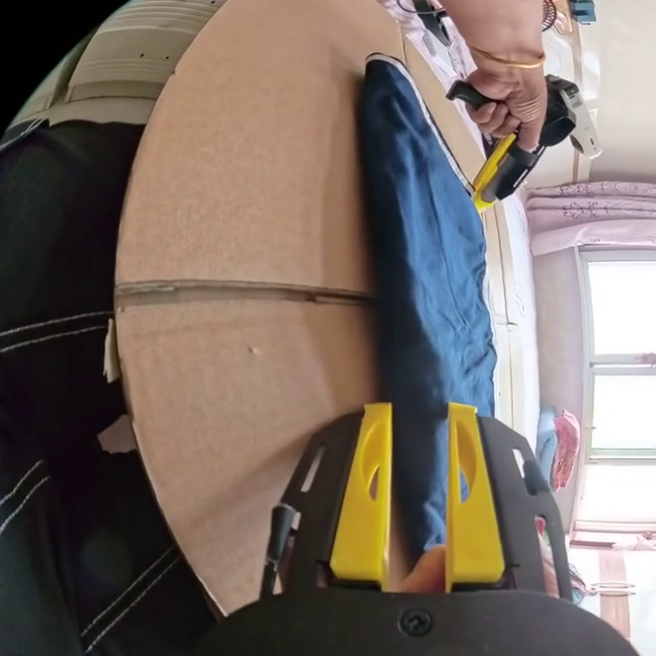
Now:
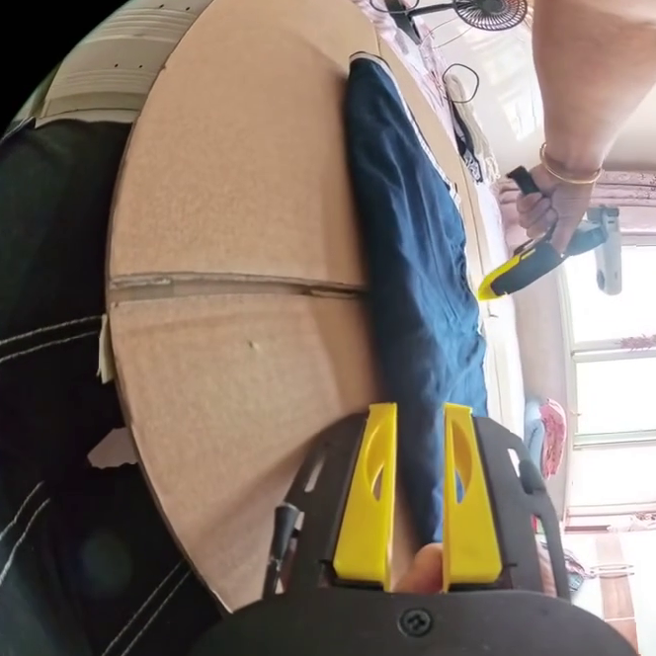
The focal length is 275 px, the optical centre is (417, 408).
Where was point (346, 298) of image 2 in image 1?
[350, 305]
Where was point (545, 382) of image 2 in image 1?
[562, 393]
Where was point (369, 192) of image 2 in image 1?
[381, 198]
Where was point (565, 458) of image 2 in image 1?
[576, 472]
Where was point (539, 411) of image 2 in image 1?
[553, 422]
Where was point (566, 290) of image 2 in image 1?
[589, 302]
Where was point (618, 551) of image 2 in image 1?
[622, 570]
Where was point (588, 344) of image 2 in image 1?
[608, 357]
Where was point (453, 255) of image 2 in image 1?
[470, 262]
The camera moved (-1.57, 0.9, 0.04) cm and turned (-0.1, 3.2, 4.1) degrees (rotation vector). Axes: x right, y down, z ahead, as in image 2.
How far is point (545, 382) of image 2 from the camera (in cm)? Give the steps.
In image 1: (562, 393)
Lens distortion: too large to triangulate
Depth by eye ~ 336.0 cm
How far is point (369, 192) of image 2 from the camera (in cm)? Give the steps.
In image 1: (381, 198)
Lens distortion: too large to triangulate
Depth by eye ~ 21.6 cm
